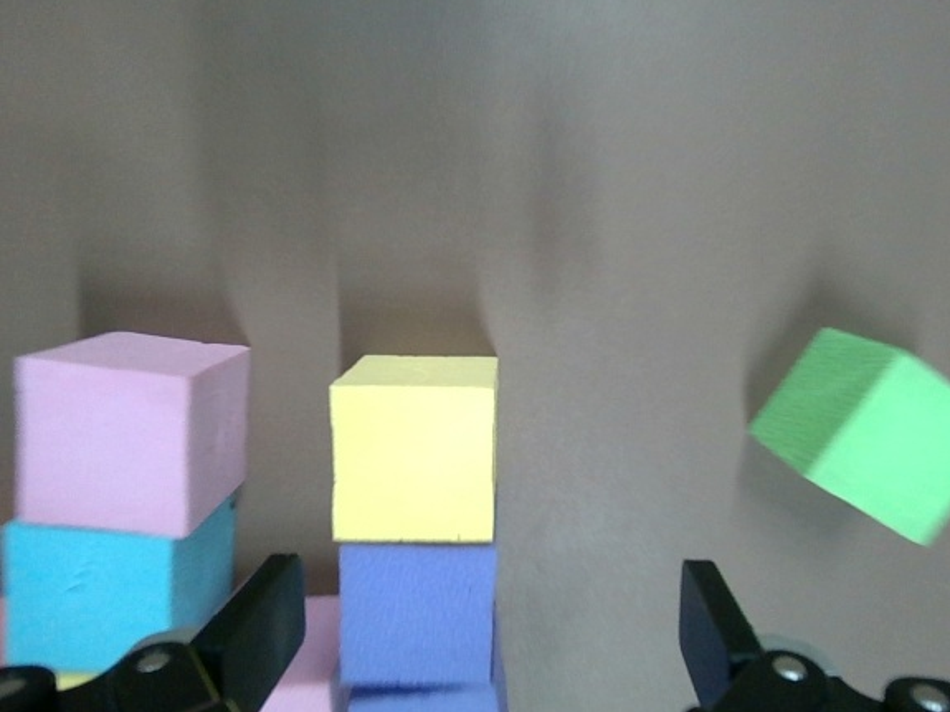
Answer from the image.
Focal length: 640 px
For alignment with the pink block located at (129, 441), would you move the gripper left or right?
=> Left
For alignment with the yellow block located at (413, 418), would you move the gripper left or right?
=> Left
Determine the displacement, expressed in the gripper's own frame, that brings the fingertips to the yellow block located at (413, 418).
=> 1.3 inches left, 1.3 inches up, 2.6 inches forward
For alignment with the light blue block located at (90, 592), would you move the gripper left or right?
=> Left
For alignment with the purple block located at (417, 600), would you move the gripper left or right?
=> Left
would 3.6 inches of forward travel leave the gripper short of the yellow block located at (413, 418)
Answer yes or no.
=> No
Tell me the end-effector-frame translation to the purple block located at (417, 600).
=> 1.3 inches left, 1.5 inches down, 2.9 inches forward
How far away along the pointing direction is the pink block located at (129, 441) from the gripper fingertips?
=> Approximately 2.7 inches
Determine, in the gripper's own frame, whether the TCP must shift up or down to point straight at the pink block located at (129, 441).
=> Up
